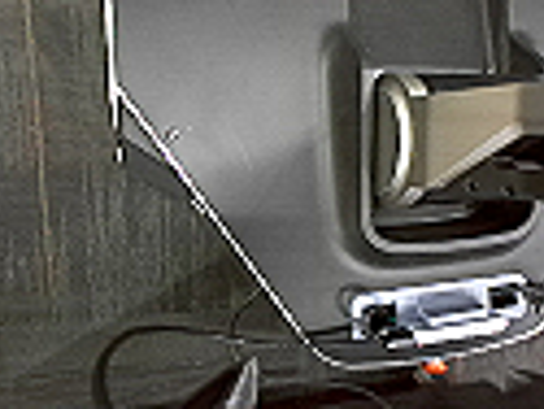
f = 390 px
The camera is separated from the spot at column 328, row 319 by 40.0 cm.
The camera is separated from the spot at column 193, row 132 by 36.9 cm.
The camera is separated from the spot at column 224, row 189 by 37.5 cm.
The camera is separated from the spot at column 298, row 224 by 38.8 cm.
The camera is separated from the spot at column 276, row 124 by 38.1 cm.
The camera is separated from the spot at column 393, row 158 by 33.2 cm.
